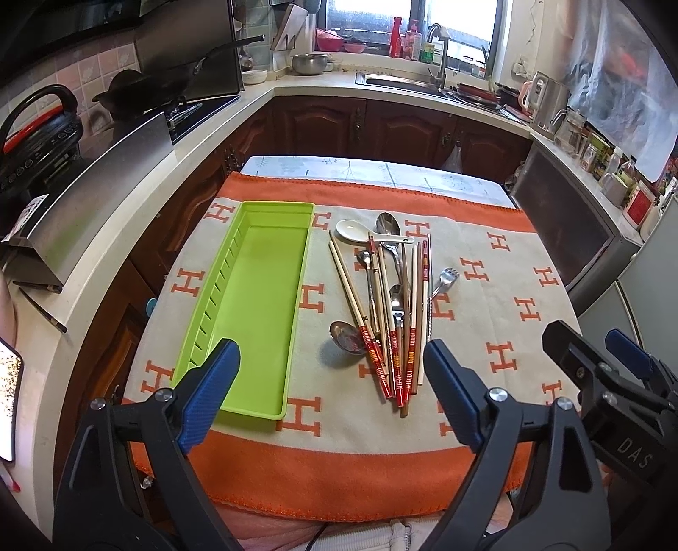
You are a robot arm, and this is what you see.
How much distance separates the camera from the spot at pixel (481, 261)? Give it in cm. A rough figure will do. approx. 38 centimetres
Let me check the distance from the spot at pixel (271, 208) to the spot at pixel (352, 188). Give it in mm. approx. 175 millimetres
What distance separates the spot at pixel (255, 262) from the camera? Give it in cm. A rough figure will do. approx. 36 centimetres
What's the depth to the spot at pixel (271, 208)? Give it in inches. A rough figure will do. approx. 15 inches
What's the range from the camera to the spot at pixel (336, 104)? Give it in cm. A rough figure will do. approx. 85 centimetres
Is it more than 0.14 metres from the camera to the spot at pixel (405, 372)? yes
